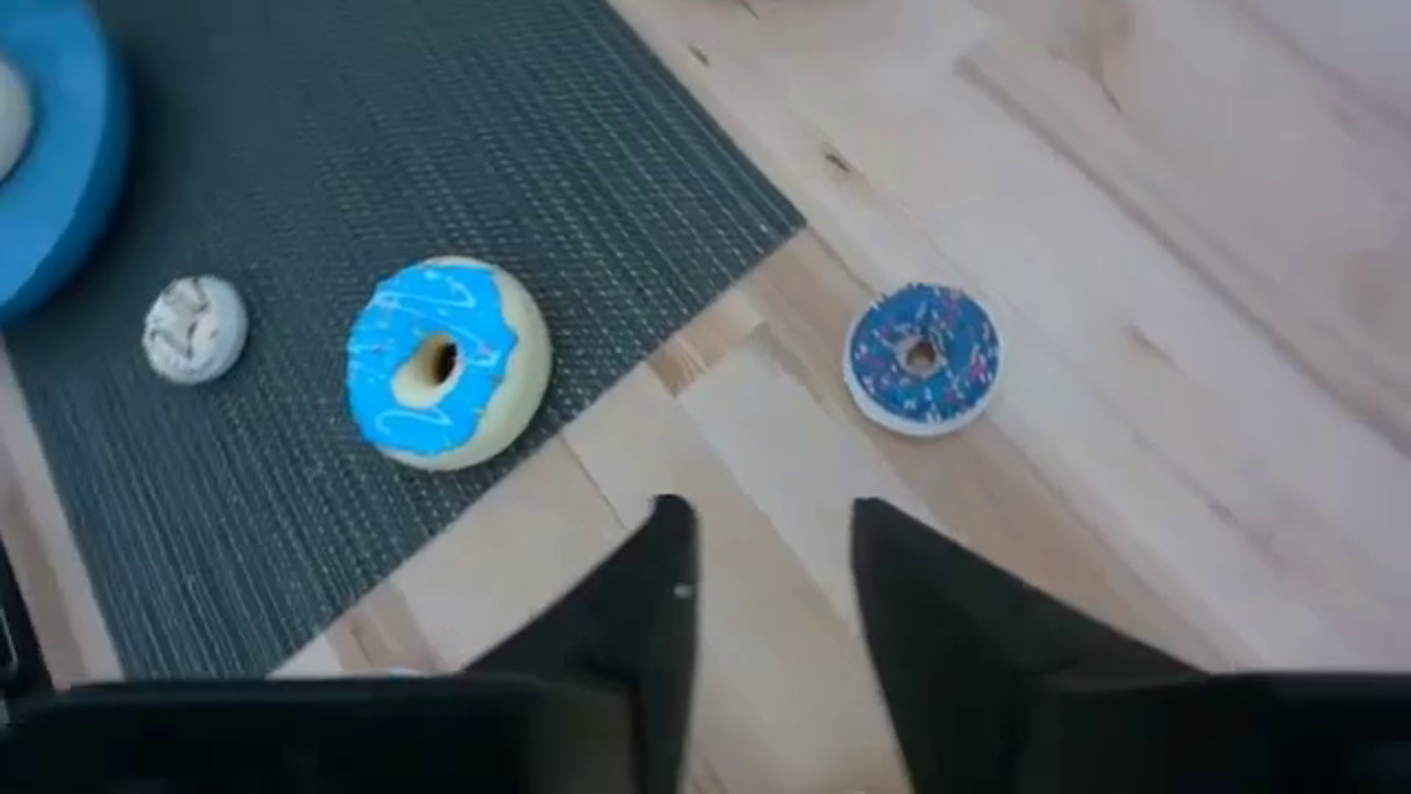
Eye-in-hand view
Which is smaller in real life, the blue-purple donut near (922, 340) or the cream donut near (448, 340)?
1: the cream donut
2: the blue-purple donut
2
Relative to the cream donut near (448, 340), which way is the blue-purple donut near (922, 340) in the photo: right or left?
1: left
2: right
2
